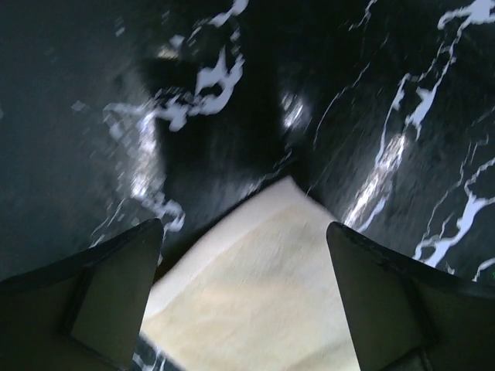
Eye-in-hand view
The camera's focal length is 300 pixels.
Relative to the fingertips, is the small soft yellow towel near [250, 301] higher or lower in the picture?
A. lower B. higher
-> A.
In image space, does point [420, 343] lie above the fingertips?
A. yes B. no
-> B.
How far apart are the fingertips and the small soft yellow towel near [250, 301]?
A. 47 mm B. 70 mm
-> B.
